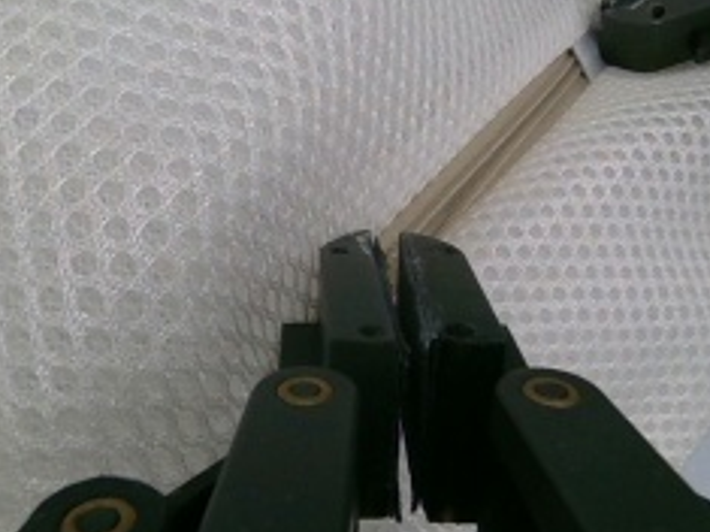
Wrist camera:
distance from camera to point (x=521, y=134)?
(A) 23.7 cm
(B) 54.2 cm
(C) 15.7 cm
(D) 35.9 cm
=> (C)
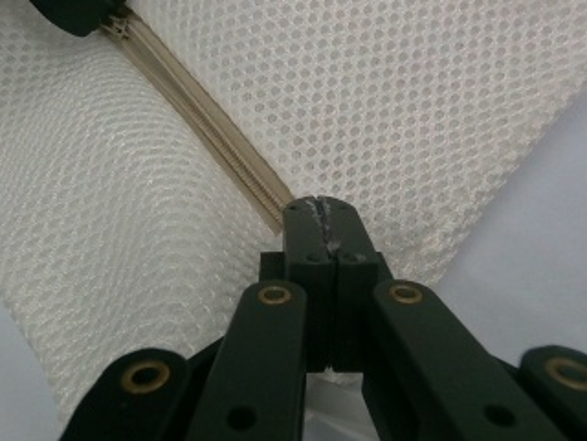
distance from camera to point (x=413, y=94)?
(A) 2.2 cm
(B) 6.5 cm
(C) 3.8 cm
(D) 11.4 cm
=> (D)
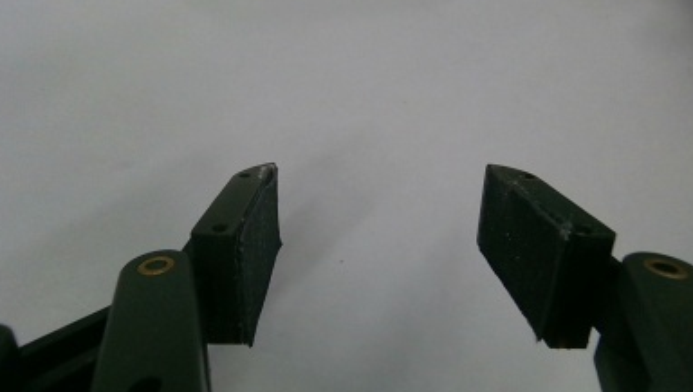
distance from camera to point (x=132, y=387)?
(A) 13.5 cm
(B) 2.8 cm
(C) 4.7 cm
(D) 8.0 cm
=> (C)
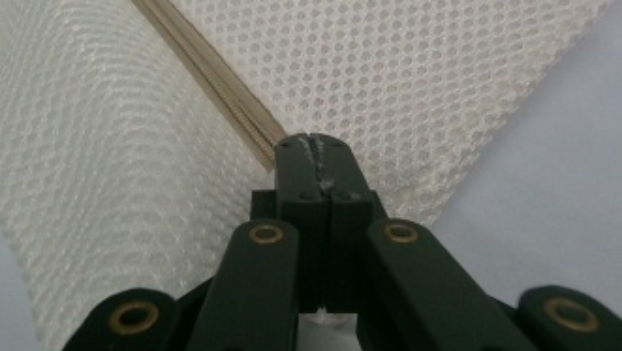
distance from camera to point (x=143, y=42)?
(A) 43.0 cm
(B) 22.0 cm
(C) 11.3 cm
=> (C)
